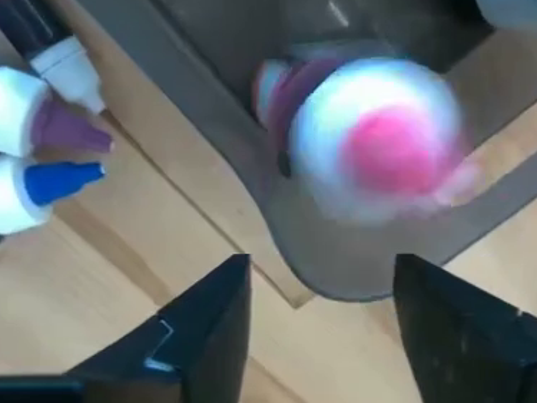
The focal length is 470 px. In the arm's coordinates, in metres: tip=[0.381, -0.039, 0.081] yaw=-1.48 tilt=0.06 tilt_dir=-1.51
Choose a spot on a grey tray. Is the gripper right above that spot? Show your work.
Grey tray: pixel (520, 132)
Where the gripper would land: (301, 167)
Error right in the picture ≈ 0.095 m
Error up in the picture ≈ 0.012 m
Picture right, in the arm's axes = (cos(yaw), sin(yaw)) = (cos(-1.48), sin(-1.48)) = (0.091, -0.996)
Picture up, in the arm's axes = (-sin(yaw), cos(yaw)) = (0.996, 0.091)
Move = error right * picture right + error up * picture up = 0.095 * (0.091, -0.996) + 0.012 * (0.996, 0.091) = (0.021, -0.094) m
Target = tip + move = (0.381, -0.039) + (0.021, -0.094) = (0.402, -0.133) m
Length of the move = sqrt(0.021^2 + (-0.094)^2) = 0.096 m
Lined up (within 0.02 m)? 0.096 >= 0.02, so no
